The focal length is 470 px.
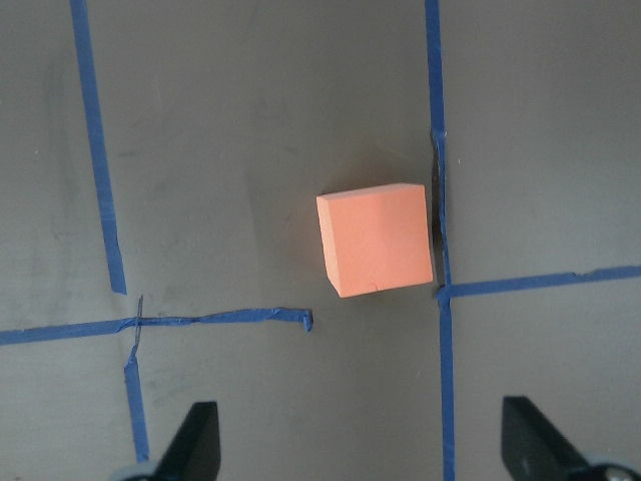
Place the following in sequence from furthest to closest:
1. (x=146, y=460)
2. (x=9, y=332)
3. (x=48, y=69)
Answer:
(x=146, y=460) > (x=9, y=332) > (x=48, y=69)

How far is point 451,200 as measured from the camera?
344 millimetres

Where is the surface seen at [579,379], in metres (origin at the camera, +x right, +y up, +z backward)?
(0.210, -0.112, -0.378)

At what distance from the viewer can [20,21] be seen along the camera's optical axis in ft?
0.97

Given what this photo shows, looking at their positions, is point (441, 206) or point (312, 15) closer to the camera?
point (312, 15)

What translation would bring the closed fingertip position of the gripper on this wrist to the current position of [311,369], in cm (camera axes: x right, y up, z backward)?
(-2.0, -3.9, -19.3)

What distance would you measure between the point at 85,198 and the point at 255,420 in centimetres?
20.3

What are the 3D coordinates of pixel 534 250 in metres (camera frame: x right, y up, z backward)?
(0.163, -0.006, -0.356)

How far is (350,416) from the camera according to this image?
1.191 feet

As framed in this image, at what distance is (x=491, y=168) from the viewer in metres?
0.34

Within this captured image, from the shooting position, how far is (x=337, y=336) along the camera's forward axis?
352 mm

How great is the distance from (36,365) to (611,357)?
443mm

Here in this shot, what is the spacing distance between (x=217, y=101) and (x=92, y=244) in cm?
13.1

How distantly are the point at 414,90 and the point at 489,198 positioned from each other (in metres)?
0.10

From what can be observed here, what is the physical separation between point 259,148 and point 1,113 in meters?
0.17

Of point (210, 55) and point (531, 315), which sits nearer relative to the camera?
point (210, 55)

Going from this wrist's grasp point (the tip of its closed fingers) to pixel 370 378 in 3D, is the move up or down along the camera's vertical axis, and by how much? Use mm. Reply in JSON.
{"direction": "down", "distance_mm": 47}

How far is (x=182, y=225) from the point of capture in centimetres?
32.7

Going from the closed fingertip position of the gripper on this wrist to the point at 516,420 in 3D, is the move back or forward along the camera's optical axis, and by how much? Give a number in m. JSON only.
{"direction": "back", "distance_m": 0.027}

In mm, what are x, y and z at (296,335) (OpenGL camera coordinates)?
(-19, -70, -348)

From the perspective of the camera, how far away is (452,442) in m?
0.38

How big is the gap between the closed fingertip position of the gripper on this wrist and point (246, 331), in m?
0.20

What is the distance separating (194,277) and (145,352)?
67 mm

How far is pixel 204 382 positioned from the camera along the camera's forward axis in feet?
1.14

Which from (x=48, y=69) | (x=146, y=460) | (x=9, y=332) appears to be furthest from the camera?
(x=146, y=460)

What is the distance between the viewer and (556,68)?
0.34 m
